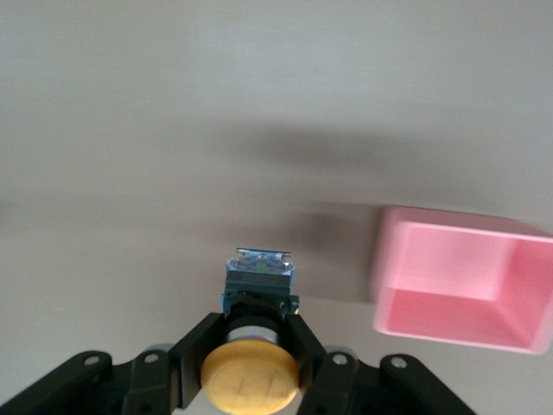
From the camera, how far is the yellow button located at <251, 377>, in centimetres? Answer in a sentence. Along the camera's viewing axis, the yellow button located at <251, 377> is 12.4 centimetres out.
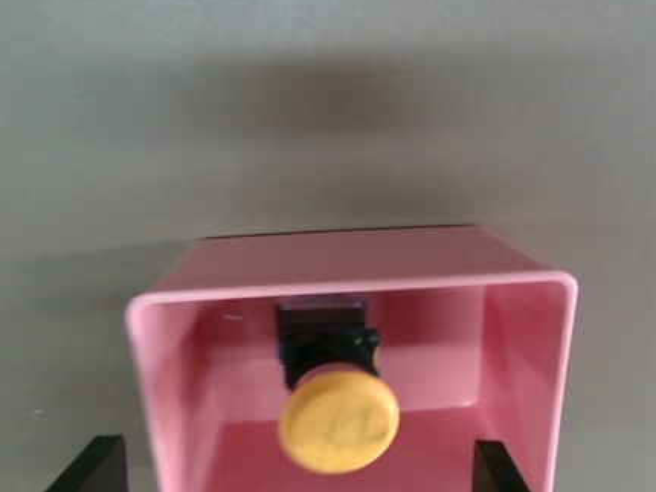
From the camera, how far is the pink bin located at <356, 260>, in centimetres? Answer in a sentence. Along the camera's viewing axis, the pink bin located at <356, 260> is 21.5 centimetres out.
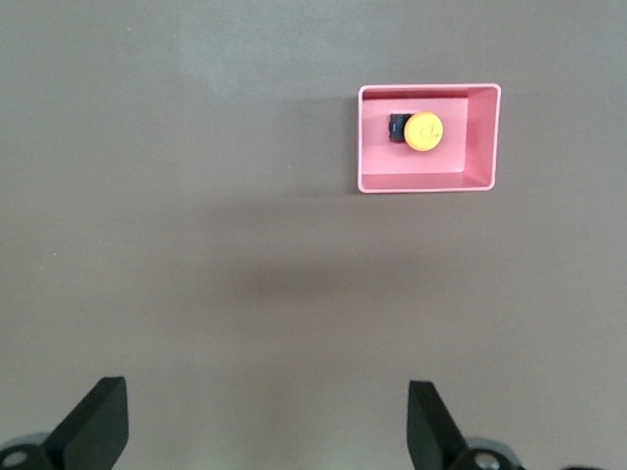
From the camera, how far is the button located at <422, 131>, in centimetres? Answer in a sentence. Along the camera's viewing axis, the button located at <422, 131> is 47.4 centimetres out.
